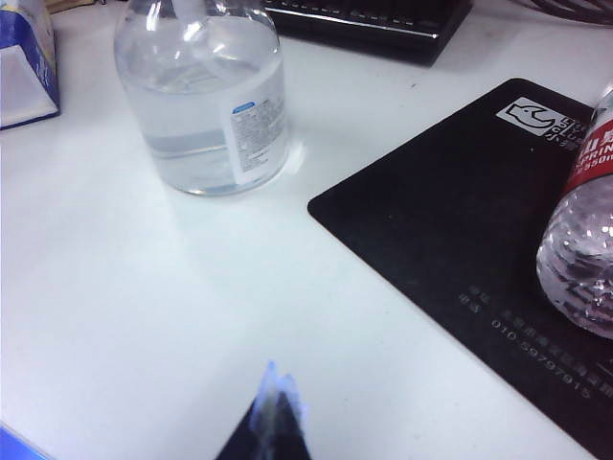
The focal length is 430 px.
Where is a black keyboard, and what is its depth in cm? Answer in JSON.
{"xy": [409, 29], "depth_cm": 32.3}
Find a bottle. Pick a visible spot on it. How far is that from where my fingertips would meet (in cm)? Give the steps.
Where the fingertips would meet: at (271, 398), depth ≈ 9.6 cm
Bottle: at (198, 62), depth ≈ 19.8 cm
Ahead = object depth - fingertip depth = 19.8 - 9.6 = 10.2 cm
Right of the fingertips ≈ -4.2 cm
Down from the fingertips ≈ -11.2 cm
Distance = √(ahead² + right² + down²) = √(10.2² + (-4.2)² + (-11.2)²) = 15.7 cm
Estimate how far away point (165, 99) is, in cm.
20.6
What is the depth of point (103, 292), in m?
0.211
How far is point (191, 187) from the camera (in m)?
0.247
